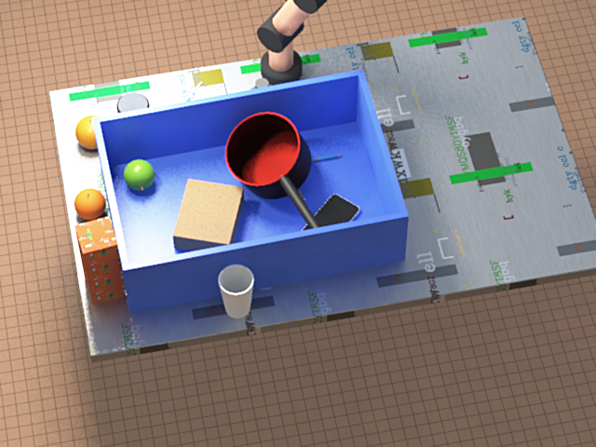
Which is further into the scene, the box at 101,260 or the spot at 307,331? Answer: spot at 307,331
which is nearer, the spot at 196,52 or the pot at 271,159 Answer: pot at 271,159
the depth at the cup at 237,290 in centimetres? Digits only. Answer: 389
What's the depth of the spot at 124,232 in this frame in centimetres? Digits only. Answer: 400
